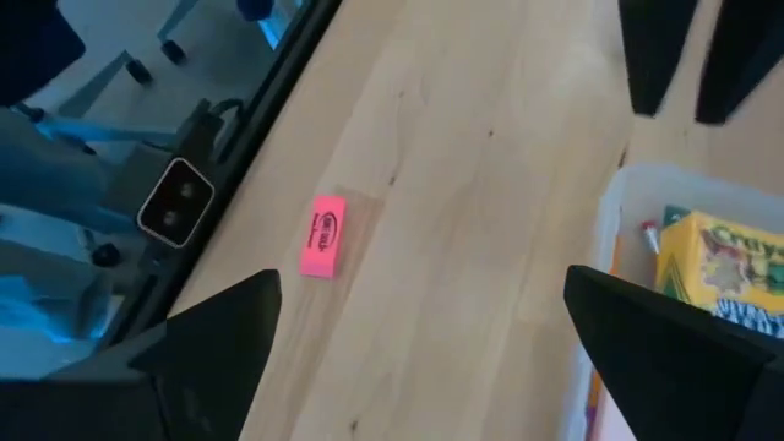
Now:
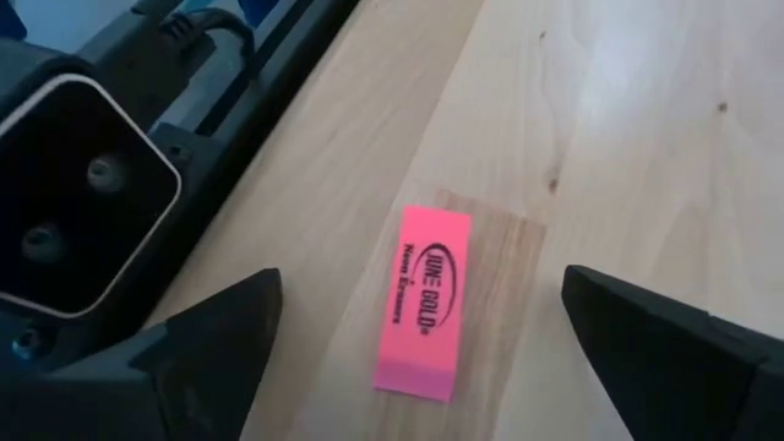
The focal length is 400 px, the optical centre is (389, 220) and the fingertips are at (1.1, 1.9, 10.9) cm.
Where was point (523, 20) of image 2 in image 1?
[391, 84]
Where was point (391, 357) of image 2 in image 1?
[306, 261]
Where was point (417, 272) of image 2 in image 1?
[319, 225]
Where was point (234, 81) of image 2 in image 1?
[235, 132]
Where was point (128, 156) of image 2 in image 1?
[194, 182]
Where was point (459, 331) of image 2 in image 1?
[337, 249]
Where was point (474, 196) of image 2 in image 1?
[352, 188]
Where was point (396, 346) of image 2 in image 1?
[309, 257]
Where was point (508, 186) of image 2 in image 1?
[370, 182]
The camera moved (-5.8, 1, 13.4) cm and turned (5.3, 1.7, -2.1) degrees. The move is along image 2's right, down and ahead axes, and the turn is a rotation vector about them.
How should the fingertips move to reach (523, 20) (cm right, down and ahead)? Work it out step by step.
In image 1: (391, 84)
Lens distortion: small
Without the rotation = (391, 84) rotated by (-5.3, -1.7, 2.1) degrees = (383, 124)
Disparity in x = 383 - 523 = -140 px
Pixels from centre = 383 - 389 = -6 px
Depth = (focal length * move right - pixels from centre * move ahead) / disparity = (400 * (-5.8) - (-6) * 13.4) / (-140) = (-2320 - (-80.4)) / (-140) = -2239.6 / (-140) = 16.0 cm
Right of the camera = (x - centre x) * depth / focal length = (523 - 389) * 16.0 / 400 = 5.4 cm
Down from the camera = (y - centre y) * depth / focal length = (20 - 220) * 16.0 / 400 = -8.0 cm
From the fingertips = (right, down, depth) - fingertips = (5.4, -8.0, 16.0) - (1.1, 1.9, 10.9) = (4.3, -9.9, 5.1) cm
Between the fingers? no
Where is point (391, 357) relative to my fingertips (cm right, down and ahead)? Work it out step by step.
In image 1: (306, 261)
Lens distortion: small
Without the rotation = (306, 261) rotated by (-5.3, -1.7, 2.1) degrees = (290, 296)
Disparity in x = 290 - 391 = -101 px
Pixels from centre = 290 - 389 = -99 px
Depth = (focal length * move right - pixels from centre * move ahead) / disparity = (400 * (-5.8) - (-99) * 13.4) / (-101) = (-2320 - (-1326.6)) / (-101) = -993.4 / (-101) = 9.8 cm
Right of the camera = (x - centre x) * depth / focal length = (391 - 389) * 9.8 / 400 = 0.0 cm
Down from the camera = (y - centre y) * depth / focal length = (357 - 220) * 9.8 / 400 = 3.4 cm
From the fingertips = (right, down, depth) - fingertips = (0.0, 3.4, 9.8) - (1.1, 1.9, 10.9) = (-1.1, 1.5, -1.1) cm
Between the fingers? maybe
